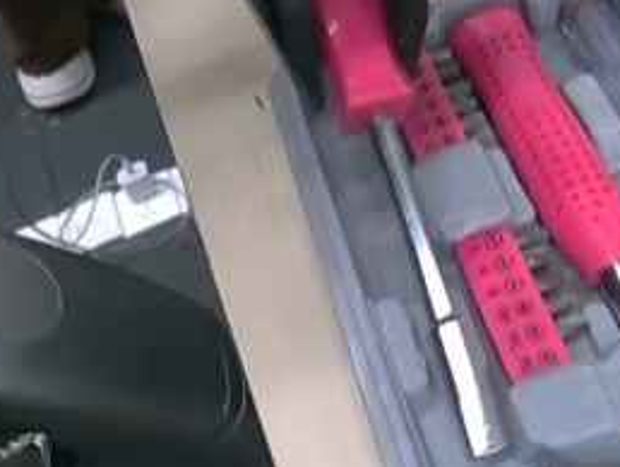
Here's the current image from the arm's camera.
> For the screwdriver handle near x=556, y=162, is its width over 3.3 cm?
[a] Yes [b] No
[b] No
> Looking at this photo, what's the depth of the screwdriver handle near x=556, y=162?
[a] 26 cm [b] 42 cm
[a] 26 cm
